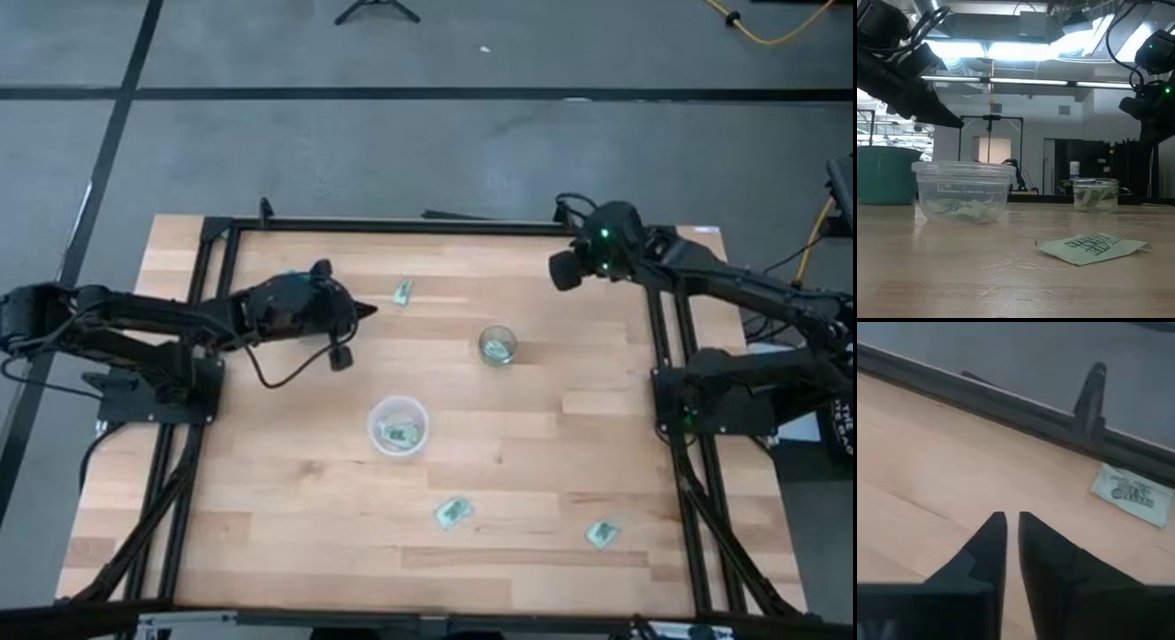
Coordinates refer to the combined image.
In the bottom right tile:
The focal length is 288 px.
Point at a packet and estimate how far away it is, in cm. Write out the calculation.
Location: (1132, 494)
Opposite edges: (1095, 477), (1171, 510)
Apparent size = √((1171 - 1095)² + (510 - 477)²) = 83 px
Real size ≈ 6.5 cm
Depth = focal length × real size / apparent size = 288 × 6.5 / 83 = 22.6 cm
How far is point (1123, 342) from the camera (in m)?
0.296
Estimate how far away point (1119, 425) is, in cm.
26.2
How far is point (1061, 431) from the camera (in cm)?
24.7
